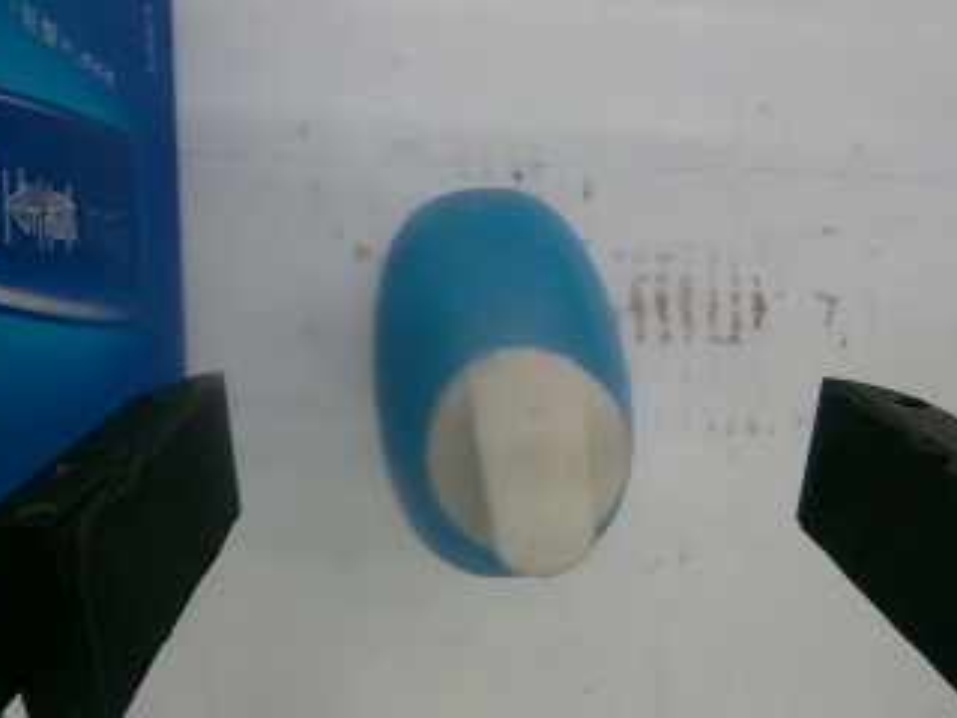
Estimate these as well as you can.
the blue carton box at (13, 255)/the white cap at (533, 459) closer to camera: the white cap
the blue bottle at (503, 396) distance from viewpoint: 101 mm
depth of the white mat at (746, 136): 288 mm
